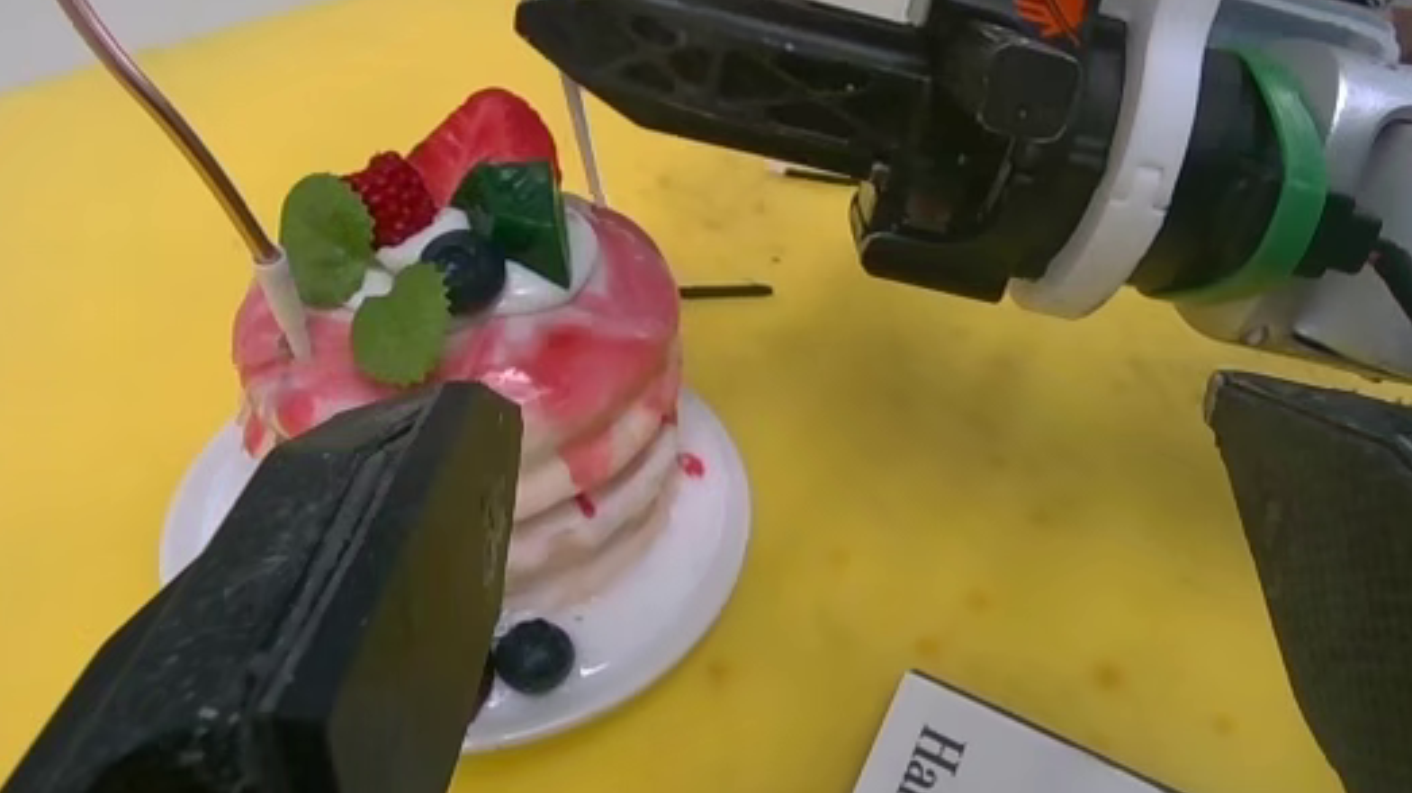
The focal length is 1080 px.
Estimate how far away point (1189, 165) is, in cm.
18.4
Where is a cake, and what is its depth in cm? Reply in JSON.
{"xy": [444, 262], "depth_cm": 18.2}
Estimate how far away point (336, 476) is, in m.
0.074
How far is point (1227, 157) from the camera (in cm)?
18.4
